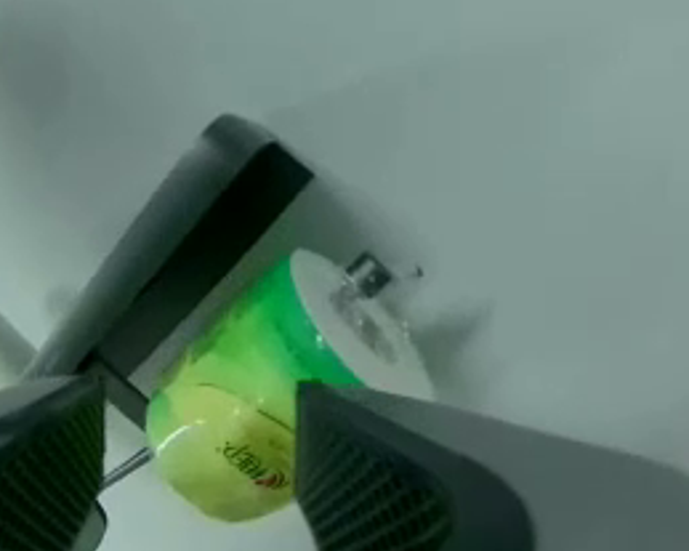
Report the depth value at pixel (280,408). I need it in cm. Roughly 15 centimeters
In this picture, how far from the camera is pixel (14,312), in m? Roughly 0.27 meters
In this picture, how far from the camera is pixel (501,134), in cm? Roughly 23 centimeters
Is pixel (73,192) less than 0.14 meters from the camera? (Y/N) N
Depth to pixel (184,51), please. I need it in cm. Roughly 20 centimeters
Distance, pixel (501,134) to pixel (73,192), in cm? Roughly 28 centimeters
